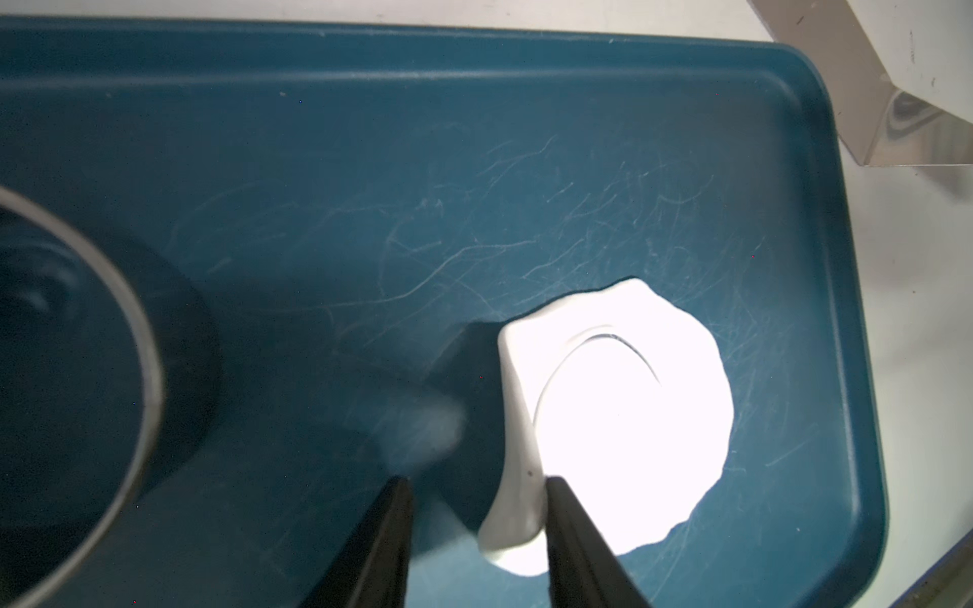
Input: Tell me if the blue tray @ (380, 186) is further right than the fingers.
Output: Nope
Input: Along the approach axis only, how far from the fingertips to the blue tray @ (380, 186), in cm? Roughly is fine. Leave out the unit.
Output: 5
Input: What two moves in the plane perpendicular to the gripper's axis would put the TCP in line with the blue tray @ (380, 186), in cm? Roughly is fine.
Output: 3 left; 7 up
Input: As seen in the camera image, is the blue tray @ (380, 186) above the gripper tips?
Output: Yep
